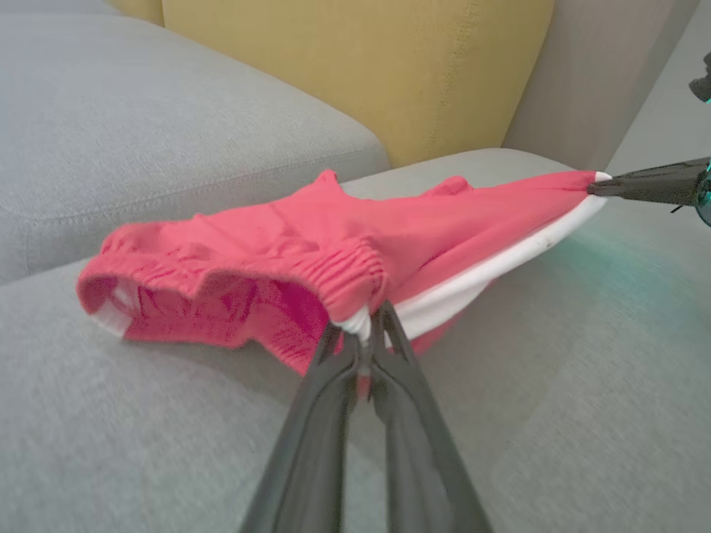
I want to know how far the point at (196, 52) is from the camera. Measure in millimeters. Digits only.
818
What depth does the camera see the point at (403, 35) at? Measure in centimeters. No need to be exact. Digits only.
61
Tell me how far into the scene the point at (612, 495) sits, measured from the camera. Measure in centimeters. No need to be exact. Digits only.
16
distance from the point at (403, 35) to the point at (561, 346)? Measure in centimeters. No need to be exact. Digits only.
58
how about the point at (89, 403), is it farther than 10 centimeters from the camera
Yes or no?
Yes
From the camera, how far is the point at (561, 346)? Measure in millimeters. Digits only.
232
